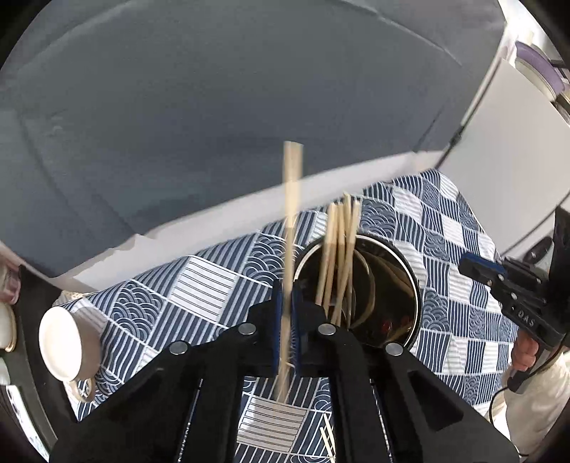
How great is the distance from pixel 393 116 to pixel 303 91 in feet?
0.744

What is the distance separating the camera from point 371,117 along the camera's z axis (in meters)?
0.322

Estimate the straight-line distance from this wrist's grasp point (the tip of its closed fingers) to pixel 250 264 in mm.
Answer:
182

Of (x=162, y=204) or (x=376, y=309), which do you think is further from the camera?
(x=162, y=204)

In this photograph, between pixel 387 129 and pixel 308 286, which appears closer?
pixel 308 286

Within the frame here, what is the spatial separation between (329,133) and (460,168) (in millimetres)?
686

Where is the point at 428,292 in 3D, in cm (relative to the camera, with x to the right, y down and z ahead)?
(25.7, 10.6, 31.9)

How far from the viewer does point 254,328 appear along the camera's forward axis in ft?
0.260

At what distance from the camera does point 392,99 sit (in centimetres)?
30.0

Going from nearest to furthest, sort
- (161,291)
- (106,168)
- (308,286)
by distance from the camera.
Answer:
(308,286)
(106,168)
(161,291)

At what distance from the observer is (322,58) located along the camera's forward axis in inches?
7.58

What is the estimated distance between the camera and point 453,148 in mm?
617

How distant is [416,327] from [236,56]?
0.274 meters

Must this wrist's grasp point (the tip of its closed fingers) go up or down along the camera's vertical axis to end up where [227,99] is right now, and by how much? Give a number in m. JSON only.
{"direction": "up", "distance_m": 0.174}

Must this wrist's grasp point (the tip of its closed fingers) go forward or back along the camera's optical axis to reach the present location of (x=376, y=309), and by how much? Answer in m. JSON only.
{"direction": "forward", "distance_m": 0.026}

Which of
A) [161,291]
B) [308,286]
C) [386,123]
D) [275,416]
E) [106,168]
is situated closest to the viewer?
[308,286]

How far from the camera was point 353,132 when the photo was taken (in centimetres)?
33.8

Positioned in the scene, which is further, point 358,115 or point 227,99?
point 358,115

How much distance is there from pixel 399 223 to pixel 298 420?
1.228 ft

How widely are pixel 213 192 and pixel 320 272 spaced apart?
0.740ft

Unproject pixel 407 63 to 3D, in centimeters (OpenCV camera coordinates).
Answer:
(19.9, -27.2, 23.1)

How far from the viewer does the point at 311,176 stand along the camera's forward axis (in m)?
0.399

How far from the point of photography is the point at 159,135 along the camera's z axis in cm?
18.8

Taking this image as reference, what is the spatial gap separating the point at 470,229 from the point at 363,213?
13.82 inches

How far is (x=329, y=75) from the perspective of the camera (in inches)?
8.60

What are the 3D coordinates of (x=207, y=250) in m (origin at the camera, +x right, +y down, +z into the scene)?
(-0.109, 0.026, 0.302)

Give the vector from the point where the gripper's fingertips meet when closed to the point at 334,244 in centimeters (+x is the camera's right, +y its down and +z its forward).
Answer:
(3.4, -2.7, 1.3)
